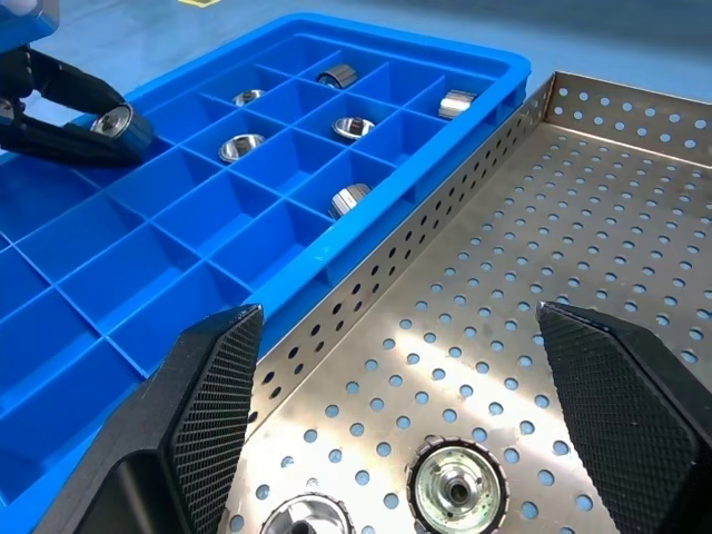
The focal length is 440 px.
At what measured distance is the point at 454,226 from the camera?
28.4 cm

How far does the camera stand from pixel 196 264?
0.730 feet

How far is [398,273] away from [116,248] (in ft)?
0.514

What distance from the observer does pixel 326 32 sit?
0.379 meters

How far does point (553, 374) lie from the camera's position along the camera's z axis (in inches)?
3.79

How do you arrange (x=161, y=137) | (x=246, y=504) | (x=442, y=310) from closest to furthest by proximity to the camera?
(x=246, y=504) < (x=442, y=310) < (x=161, y=137)

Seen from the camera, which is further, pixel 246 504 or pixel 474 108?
pixel 474 108

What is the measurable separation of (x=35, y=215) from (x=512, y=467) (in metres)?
0.309

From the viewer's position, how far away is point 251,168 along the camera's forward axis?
29.2 cm

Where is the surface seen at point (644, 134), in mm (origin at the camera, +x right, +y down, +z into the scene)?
(214, -96, 316)

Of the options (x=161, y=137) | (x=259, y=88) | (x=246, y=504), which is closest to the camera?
(x=246, y=504)

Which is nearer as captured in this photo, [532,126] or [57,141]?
[57,141]

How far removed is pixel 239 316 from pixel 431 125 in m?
0.249

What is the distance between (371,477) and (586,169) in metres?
0.260

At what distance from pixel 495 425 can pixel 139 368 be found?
0.158 m

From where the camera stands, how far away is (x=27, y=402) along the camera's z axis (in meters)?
0.178

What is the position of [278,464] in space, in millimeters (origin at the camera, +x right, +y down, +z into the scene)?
(-32, 88, 195)

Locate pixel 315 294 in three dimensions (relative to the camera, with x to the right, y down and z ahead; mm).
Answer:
(-16, 13, 204)

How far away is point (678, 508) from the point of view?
0.060 m

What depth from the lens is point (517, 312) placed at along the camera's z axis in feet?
0.781

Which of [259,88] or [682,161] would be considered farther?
[259,88]

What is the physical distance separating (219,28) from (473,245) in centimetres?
47.4

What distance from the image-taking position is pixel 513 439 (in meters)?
0.192
